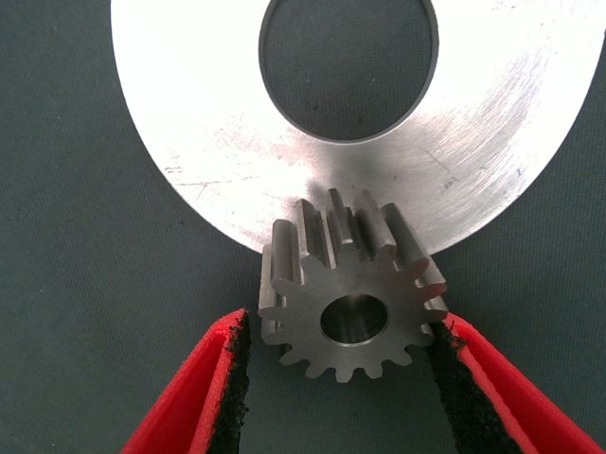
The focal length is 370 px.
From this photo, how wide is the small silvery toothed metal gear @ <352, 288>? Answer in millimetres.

41 millimetres.

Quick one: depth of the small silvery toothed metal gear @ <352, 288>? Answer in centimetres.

7.8 centimetres.

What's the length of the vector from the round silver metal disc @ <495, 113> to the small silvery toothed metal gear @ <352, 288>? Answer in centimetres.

7.1 centimetres.

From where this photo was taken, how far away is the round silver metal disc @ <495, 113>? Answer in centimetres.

10.6 centimetres.

